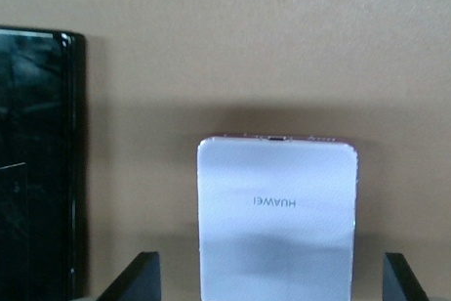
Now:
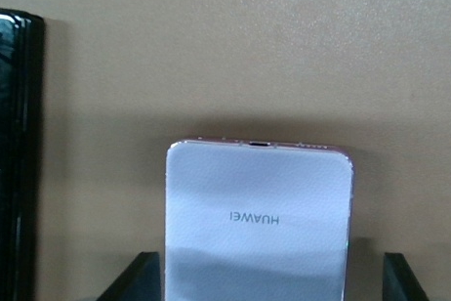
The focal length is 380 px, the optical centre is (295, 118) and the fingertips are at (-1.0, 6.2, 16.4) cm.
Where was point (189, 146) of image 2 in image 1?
[217, 142]
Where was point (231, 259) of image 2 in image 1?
[256, 237]
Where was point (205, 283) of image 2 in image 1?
[234, 258]
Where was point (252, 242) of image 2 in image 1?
[273, 222]
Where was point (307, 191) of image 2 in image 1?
[319, 177]
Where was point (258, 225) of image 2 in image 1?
[278, 208]
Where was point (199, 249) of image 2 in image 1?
[228, 229]
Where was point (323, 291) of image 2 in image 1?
[335, 262]
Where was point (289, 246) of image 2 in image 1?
[305, 225]
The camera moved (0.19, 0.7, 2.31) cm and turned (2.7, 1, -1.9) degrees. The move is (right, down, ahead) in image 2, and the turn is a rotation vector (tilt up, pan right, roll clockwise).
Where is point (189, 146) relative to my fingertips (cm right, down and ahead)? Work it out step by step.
In image 1: (217, 142)
Lens distortion: small
Corrected for the turn = (217, 142) rotated by (-2.7, -1, 1.9) degrees = (209, 157)
Disparity in x = 209 - 189 = 20 px
Pixels from centre = 209 - 295 = -86 px
Depth = (focal length · move right - pixels from centre · move ahead) / disparity = (380 · 0.19 - (-86) · 2.31) / 20 = (72.2 - (-198.66)) / 20 = 270.86 / 20 = 13.5 cm
Right of the camera = (x - centre x) · depth / focal length = (189 - 295) · 13.5 / 380 = -3.8 cm
Down from the camera = (y - centre y) · depth / focal length = (146 - 118) · 13.5 / 380 = 1.0 cm
From the fingertips = (right, down, depth) - fingertips = (-3.8, 1.0, 13.5) - (-1.0, 6.2, 16.4) = (-2.8, -5.2, -2.9) cm
Between the fingers? no
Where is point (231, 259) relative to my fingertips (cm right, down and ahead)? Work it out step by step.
In image 1: (256, 237)
Lens distortion: small
Corrected for the turn = (256, 237) rotated by (-2.7, -1, 1.9) degrees = (244, 256)
Disparity in x = 244 - 231 = 13 px
Pixels from centre = 244 - 295 = -51 px
Depth = (focal length · move right - pixels from centre · move ahead) / disparity = (380 · 0.19 - (-51) · 2.31) / 13 = (72.2 - (-117.81)) / 13 = 190.01 / 13 = 14.6 cm
Right of the camera = (x - centre x) · depth / focal length = (231 - 295) · 14.6 / 380 = -2.5 cm
Down from the camera = (y - centre y) · depth / focal length = (259 - 118) · 14.6 / 380 = 5.4 cm
From the fingertips = (right, down, depth) - fingertips = (-2.5, 5.4, 14.6) - (-1.0, 6.2, 16.4) = (-1.5, -0.8, -1.8) cm
Between the fingers? yes
